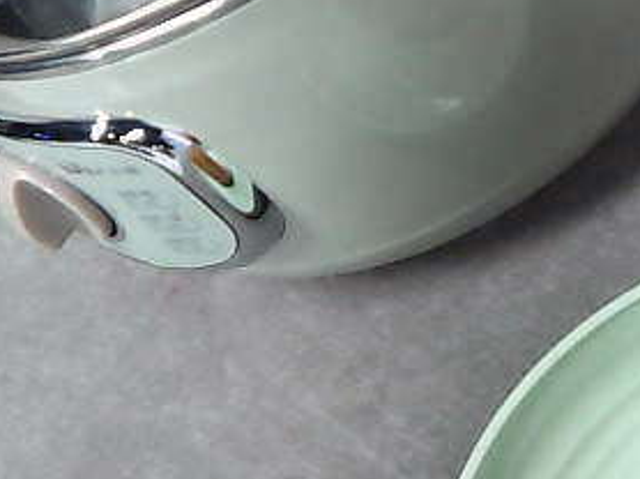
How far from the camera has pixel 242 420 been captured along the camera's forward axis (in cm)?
33.1

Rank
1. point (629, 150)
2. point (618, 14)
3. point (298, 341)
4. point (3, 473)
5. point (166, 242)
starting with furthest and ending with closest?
1. point (3, 473)
2. point (298, 341)
3. point (629, 150)
4. point (166, 242)
5. point (618, 14)

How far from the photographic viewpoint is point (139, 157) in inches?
9.67

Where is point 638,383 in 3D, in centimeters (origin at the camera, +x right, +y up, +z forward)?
(7.9, -3.6, 26.3)

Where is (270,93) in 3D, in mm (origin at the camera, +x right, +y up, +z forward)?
(-11, 32, 231)

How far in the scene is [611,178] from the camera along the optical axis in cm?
30.8

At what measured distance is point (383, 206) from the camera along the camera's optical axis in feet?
0.886

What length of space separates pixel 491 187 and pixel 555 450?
0.069 m

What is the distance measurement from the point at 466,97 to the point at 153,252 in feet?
0.323

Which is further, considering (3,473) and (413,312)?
(3,473)

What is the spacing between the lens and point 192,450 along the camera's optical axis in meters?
0.335

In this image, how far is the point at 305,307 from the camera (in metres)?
0.338

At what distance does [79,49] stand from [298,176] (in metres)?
0.061

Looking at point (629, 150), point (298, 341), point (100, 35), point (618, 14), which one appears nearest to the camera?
point (100, 35)

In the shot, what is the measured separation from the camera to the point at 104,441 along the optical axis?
0.354 meters

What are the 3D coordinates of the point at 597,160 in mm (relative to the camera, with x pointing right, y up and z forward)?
(81, 23, 312)

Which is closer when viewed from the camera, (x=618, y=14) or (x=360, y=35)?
(x=360, y=35)

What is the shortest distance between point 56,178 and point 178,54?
63mm

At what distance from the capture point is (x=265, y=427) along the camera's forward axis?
1.068ft

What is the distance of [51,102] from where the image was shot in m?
0.242

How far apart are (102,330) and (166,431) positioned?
54mm
